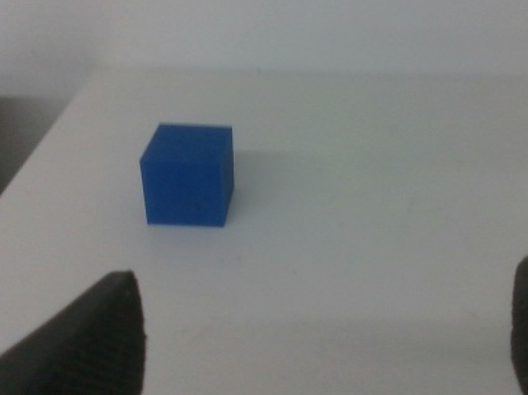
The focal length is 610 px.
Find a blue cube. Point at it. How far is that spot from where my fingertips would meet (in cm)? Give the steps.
Where the fingertips would meet: pixel (339, 302), depth: about 11.9 cm
Blue cube: pixel (188, 174), depth: about 38.9 cm
Forward = object depth - fingertip depth = 38.9 - 11.9 = 27.0 cm
Right of the fingertips: about -8.7 cm
Down from the fingertips: about -1.6 cm
Distance = sqrt(forward^2 + right^2 + down^2) = sqrt(27.0^2 + (-8.7)^2 + (-1.6)^2) = 28.4 cm
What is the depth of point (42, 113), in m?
0.682
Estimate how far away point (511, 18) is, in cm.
62.1
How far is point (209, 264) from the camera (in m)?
0.385
